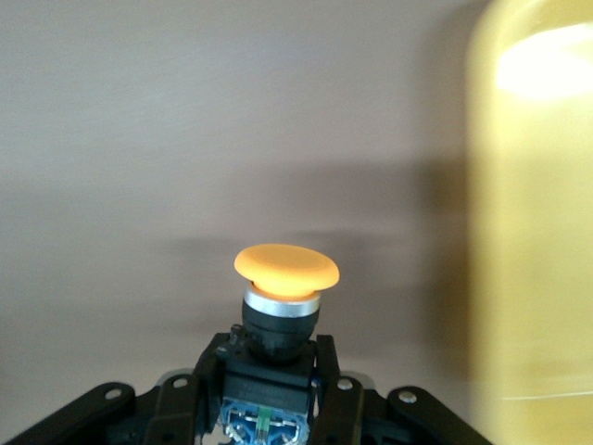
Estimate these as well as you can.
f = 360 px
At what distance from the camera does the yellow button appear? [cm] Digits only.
12.3
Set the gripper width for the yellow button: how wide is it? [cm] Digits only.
3.7
